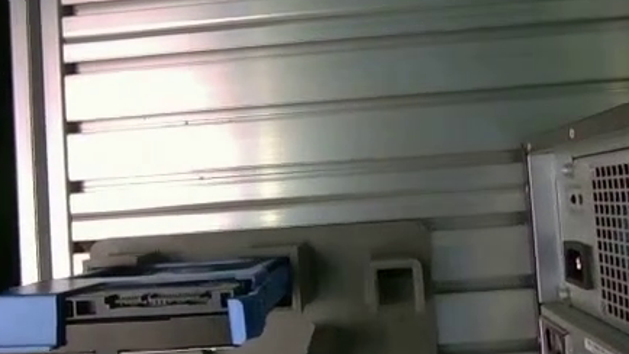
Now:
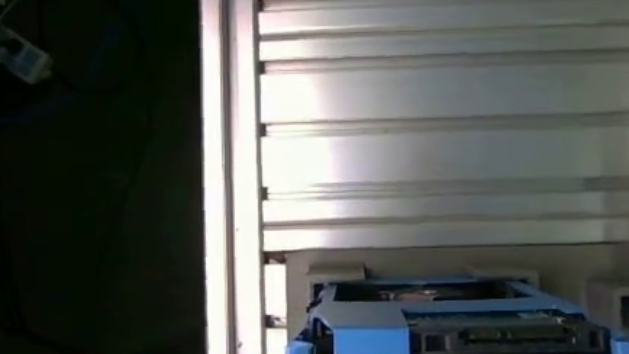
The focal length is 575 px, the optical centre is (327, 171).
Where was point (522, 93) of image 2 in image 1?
[309, 81]
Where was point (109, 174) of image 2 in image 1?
hidden
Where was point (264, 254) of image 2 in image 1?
[73, 244]
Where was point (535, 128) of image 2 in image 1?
[322, 114]
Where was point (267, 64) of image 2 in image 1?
[74, 66]
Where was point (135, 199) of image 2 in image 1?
hidden
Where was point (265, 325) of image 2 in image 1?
hidden
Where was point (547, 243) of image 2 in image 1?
[336, 223]
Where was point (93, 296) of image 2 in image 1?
hidden
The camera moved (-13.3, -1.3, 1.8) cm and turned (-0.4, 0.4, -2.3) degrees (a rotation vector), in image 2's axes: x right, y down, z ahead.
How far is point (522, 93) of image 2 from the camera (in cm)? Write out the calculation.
In image 1: (309, 81)
Lens distortion: small
With the camera's turn undone = (309, 81) rotated by (0.4, -0.4, 2.3) degrees = (309, 76)
Parallax in x = 309 - 522 = -213 px
Pixels from centre = 309 - 327 = -18 px
Depth = (focal length × move right - pixels from centre × move ahead) / parallax = (575 × (-13.3) - (-18) × 1.8) / (-213) = (-7647.5 - (-32.4)) / (-213) = -7615.1 / (-213) = 35.8 cm
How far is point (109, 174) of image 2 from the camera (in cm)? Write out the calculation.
In image 1: hidden, so can't triangulate
Estimated depth ≈ 120.4 cm
